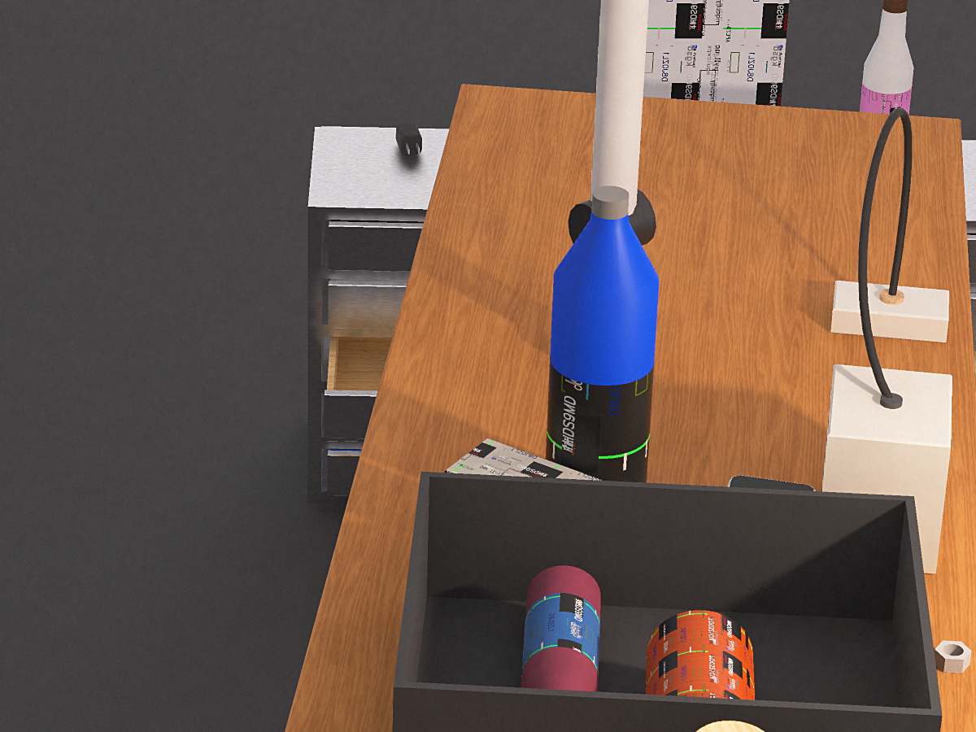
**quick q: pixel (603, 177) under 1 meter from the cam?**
No

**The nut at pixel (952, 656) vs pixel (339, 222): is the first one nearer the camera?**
Yes

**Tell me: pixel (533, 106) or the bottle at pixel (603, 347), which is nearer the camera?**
The bottle at pixel (603, 347)

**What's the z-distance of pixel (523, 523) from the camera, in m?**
Around 2.57 meters

